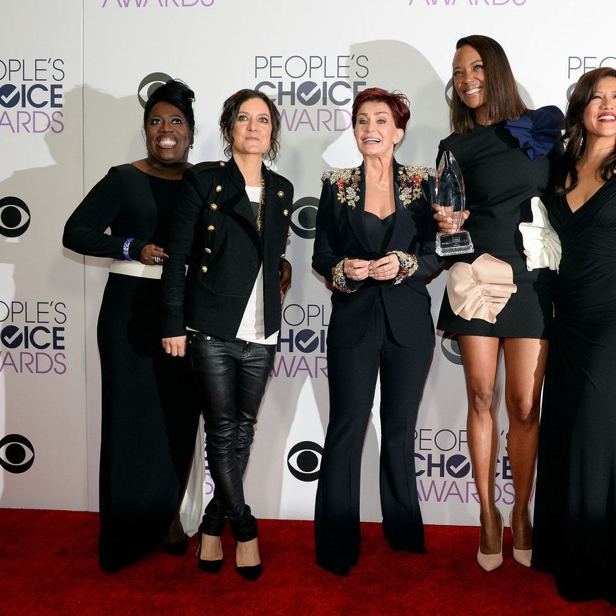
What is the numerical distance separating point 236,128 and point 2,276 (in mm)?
1725

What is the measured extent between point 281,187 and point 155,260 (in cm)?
61

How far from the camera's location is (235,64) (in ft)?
10.6

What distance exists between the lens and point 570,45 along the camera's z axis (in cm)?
308

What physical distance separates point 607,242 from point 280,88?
1754 millimetres

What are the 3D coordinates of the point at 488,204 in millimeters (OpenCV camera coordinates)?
(754, -433, 2625)

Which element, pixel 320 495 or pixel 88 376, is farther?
pixel 88 376

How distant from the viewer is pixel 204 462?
3322 millimetres

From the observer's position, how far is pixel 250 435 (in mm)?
2641

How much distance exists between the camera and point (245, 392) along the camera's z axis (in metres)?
2.58

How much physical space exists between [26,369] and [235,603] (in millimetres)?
1795

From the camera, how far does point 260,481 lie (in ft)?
11.0

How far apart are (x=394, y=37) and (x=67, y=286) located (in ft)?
6.99

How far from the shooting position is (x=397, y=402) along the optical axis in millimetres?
2699

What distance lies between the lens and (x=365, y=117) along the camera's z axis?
2.64 metres

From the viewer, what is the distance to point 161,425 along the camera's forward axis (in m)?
2.82

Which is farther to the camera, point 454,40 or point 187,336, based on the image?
point 454,40

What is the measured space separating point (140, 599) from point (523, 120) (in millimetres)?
2455

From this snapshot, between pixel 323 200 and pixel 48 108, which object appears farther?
pixel 48 108

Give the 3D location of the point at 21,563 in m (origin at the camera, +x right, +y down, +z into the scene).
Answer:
(-1.25, 1.11, 2.74)

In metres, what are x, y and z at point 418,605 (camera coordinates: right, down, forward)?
(0.43, 1.15, 2.43)
